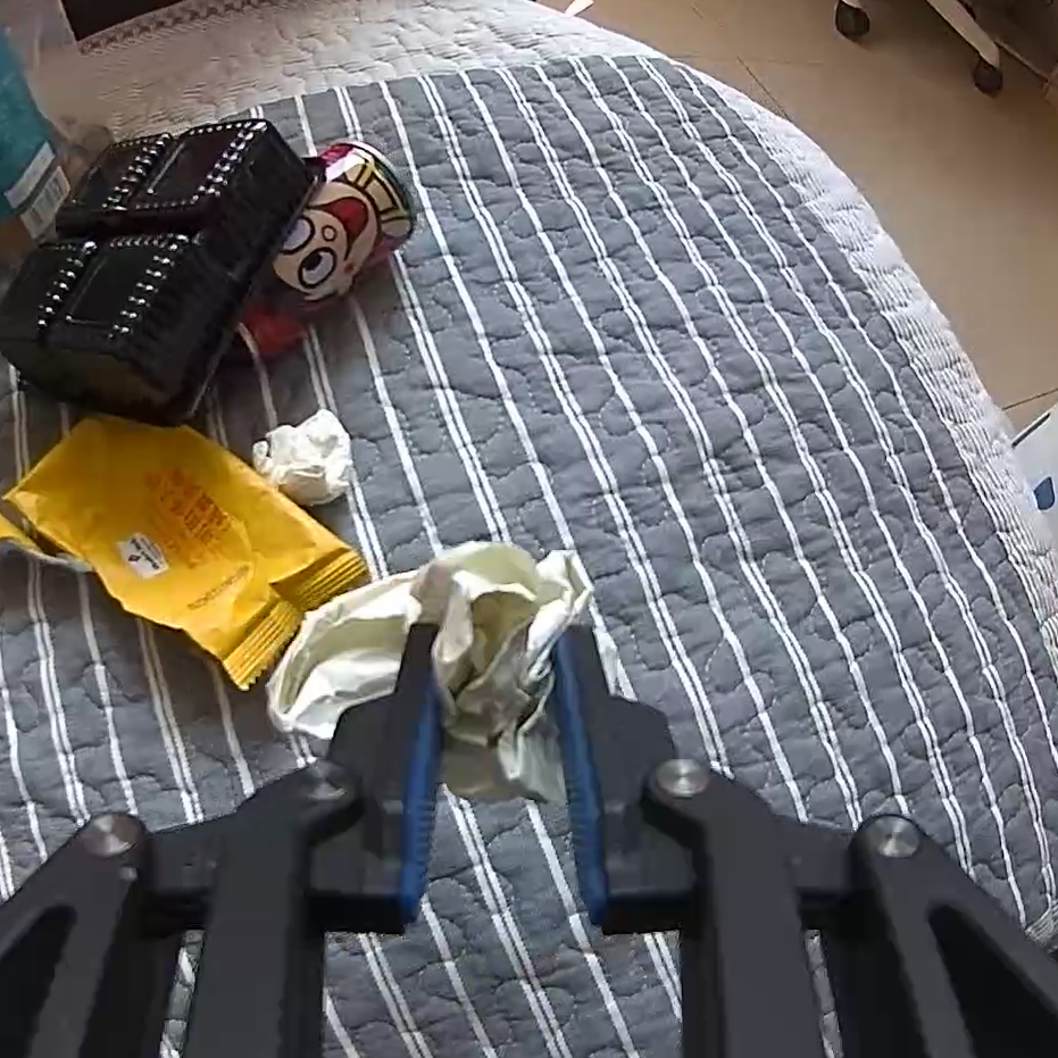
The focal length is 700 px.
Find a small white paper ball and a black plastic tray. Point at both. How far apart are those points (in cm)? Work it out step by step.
Small white paper ball: at (306, 459), depth ≈ 23.1 cm
Black plastic tray: at (152, 283), depth ≈ 18.7 cm
Offset in the image plane ≈ 6.5 cm
Depth offset = 23.1 - 18.7 = 4.4 cm
Total distance = sqrt(offset in the image plane^2 + depth offset^2) = sqrt(6.5^2 + 4.4^2) = 7.8 cm
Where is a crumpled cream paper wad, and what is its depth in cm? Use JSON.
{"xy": [465, 641], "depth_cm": 10.9}
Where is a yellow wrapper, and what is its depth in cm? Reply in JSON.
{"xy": [175, 533], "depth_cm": 21.9}
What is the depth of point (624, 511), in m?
0.247
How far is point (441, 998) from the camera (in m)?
0.177
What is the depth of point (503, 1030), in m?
0.173
